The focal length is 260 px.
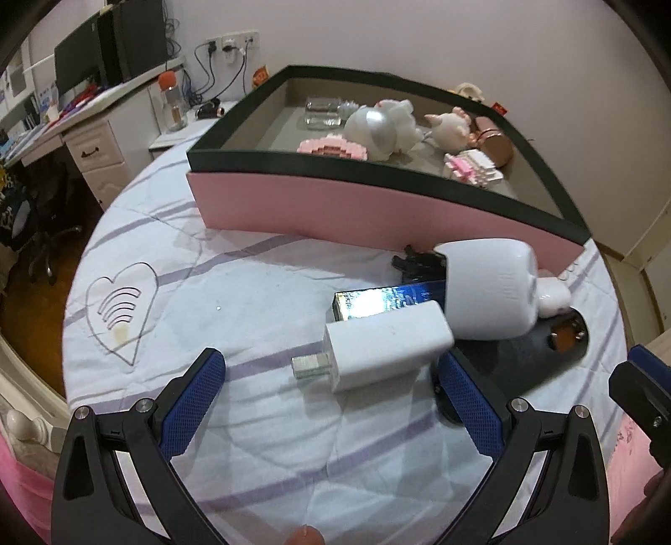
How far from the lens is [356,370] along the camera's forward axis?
91 millimetres

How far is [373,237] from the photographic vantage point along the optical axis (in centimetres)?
15.3

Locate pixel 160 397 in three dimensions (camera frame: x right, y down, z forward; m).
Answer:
(-0.059, 0.043, 0.069)

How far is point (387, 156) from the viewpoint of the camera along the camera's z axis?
0.197 meters

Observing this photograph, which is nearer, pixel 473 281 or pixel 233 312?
pixel 473 281

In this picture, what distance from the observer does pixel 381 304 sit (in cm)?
12.7

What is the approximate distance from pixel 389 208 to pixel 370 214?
11 millimetres

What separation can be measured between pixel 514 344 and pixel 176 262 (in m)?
0.211

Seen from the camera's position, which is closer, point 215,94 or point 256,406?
point 256,406

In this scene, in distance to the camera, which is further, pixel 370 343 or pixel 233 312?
pixel 233 312

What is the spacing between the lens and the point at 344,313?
0.402 feet

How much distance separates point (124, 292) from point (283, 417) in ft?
0.406

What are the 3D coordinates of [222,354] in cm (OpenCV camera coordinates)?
(-5.3, 3.9, 11.6)

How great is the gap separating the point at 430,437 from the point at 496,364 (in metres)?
0.053

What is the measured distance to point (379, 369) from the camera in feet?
0.307

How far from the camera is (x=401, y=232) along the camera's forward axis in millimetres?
147

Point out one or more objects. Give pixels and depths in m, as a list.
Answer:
- striped white bed (235,294): 0.135 m
- white rectangular plastic charger (386,350): 0.092 m

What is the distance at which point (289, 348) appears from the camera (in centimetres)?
12.2
